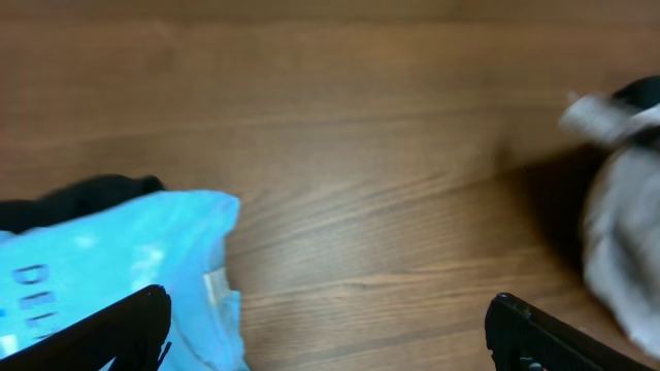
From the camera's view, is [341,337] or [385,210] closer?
[341,337]

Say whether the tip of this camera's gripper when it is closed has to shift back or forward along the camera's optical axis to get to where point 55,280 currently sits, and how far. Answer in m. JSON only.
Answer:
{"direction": "forward", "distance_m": 0.140}

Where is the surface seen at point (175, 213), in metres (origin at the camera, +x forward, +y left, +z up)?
(0.296, 0.139, -0.024)

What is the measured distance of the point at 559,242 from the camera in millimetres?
469

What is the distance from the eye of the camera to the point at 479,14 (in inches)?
21.95

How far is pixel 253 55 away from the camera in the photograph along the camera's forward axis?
18.22 inches

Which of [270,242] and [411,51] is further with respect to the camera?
[411,51]

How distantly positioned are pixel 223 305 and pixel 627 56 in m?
0.776

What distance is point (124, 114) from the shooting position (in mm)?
409

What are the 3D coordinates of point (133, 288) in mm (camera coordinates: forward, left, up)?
(261, 156, -80)

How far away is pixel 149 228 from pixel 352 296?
234 millimetres

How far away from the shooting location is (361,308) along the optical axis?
1.302 ft

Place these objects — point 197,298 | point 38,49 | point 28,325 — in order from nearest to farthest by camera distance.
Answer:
point 28,325 < point 197,298 < point 38,49

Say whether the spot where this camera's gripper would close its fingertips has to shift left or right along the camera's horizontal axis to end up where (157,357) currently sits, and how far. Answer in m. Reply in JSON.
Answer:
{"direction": "left", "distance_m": 0.046}

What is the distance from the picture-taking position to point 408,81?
0.497m

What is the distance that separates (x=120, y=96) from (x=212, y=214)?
23.0cm

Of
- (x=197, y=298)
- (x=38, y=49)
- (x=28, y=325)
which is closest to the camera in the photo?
(x=28, y=325)

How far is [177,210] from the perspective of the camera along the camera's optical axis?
0.981 ft

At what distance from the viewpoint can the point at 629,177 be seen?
0.297m

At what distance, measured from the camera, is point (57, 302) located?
234 mm

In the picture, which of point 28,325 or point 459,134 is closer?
point 28,325

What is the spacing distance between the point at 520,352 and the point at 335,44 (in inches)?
18.94

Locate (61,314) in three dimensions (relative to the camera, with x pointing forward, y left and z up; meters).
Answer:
(0.235, 0.192, -0.091)

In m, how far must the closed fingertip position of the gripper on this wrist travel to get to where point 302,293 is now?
0.310

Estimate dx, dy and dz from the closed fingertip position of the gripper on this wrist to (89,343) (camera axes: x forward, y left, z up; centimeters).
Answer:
(-3.1, 4.6, 0.3)

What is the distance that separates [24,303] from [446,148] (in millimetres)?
468

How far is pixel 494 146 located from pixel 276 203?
32.8 cm
